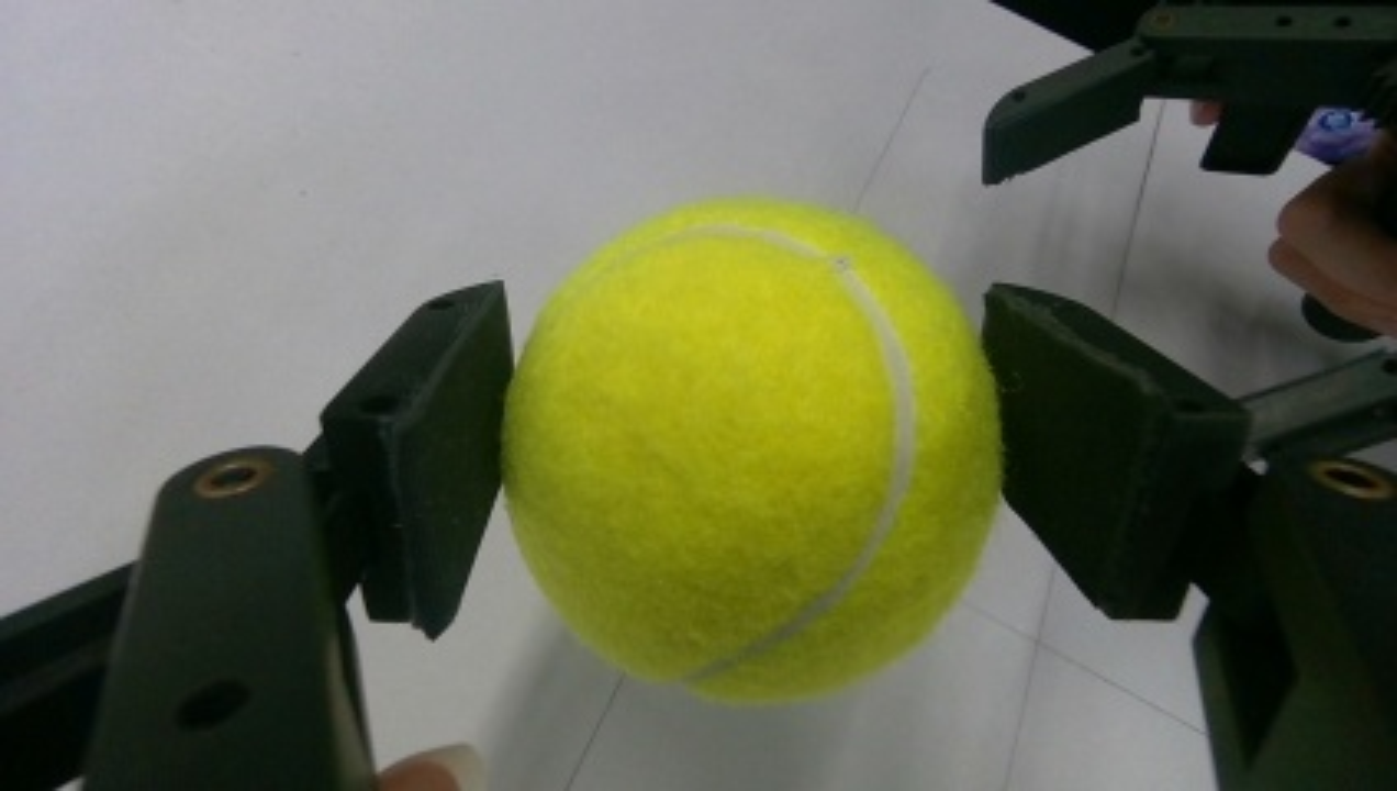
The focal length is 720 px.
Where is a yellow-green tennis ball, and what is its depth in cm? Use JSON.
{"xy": [752, 420], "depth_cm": 6.8}
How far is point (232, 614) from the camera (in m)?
0.056
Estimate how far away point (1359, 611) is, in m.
0.054
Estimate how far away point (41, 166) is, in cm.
18.2
